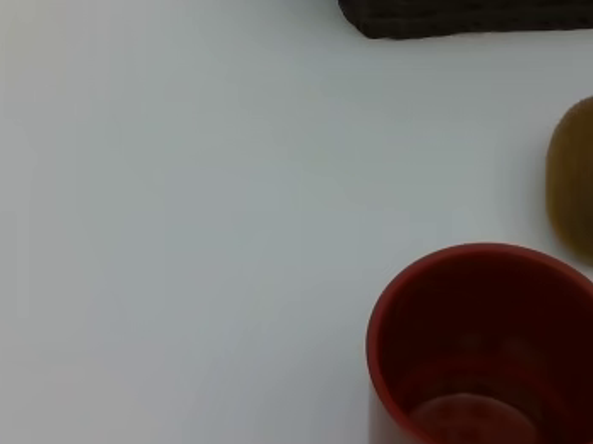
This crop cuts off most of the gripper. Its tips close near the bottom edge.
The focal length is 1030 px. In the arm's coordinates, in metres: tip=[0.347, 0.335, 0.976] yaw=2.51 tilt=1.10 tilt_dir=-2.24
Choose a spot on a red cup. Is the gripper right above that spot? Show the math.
Red cup: at (503, 404)
Spot straight below the gripper: below the picture
Gap right in the picture ≈ 0.099 m
Gap up in the picture ≈ 0.136 m
Picture right, in the arm's axes = (cos(yaw), sin(yaw)) = (cos(2.51), sin(2.51)) = (-0.807, 0.590)
Picture up, in the arm's axes = (-sin(yaw), cos(yaw)) = (-0.590, -0.807)
Move = gap right · picture right + gap up · picture up = 0.099 · (-0.807, 0.590) + 0.136 · (-0.590, -0.807) = (-0.160, -0.051) m
Goal = tip + move = (0.347, 0.335) + (-0.160, -0.051) = (0.187, 0.284) m
Distance to move = √((-0.160)² + (-0.051)²) = 0.168 m
Lined up (within 0.02 m)? 0.168 ≥ 0.02, so no
